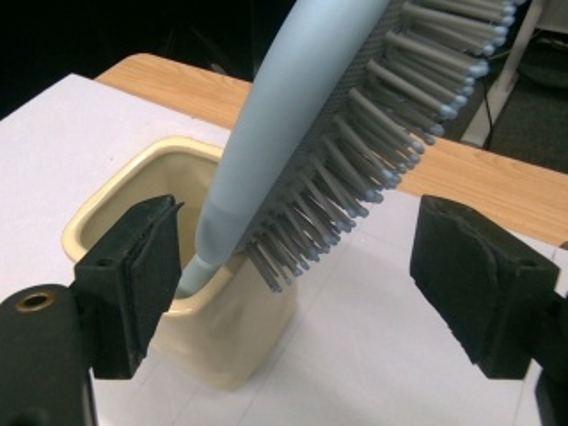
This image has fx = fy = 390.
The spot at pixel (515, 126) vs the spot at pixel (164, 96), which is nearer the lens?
spot at pixel (164, 96)
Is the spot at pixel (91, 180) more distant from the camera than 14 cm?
Yes
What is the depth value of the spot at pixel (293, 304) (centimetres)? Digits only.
22
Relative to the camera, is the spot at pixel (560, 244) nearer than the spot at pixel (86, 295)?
No
